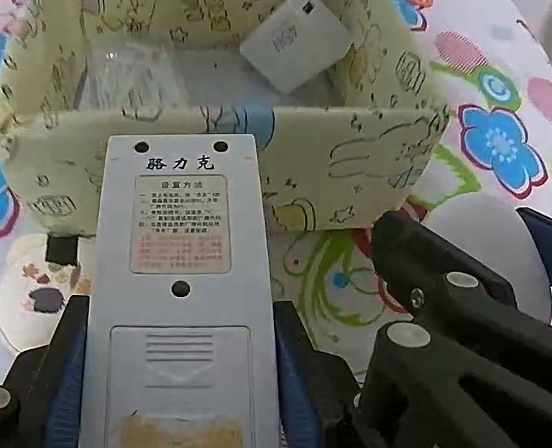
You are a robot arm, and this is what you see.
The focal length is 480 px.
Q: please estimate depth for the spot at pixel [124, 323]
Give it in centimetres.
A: I'd estimate 10.3 cm.
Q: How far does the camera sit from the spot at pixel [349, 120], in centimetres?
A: About 18.4 cm.
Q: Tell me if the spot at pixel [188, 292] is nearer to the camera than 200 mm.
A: yes
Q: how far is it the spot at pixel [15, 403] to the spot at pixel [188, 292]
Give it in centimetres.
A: Approximately 5.0 cm.
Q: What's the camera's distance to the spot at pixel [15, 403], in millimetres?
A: 69 mm from the camera.
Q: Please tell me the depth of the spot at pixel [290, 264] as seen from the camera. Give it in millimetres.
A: Approximately 259 mm.
